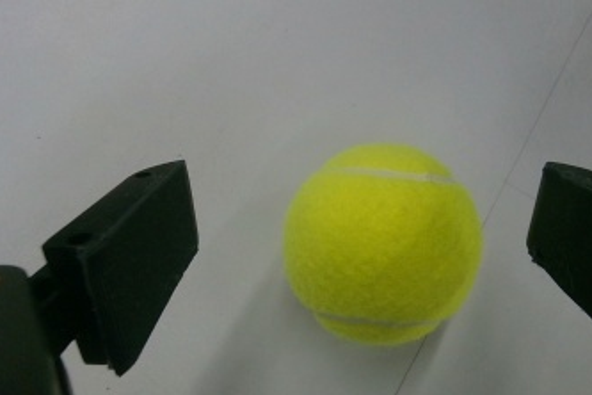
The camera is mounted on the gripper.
What's the z-distance of the tennis ball from the camera? Roughly is fine. About 10 cm
How wide must the gripper open to fit around the tennis ball? Roughly is fine. About 6 cm
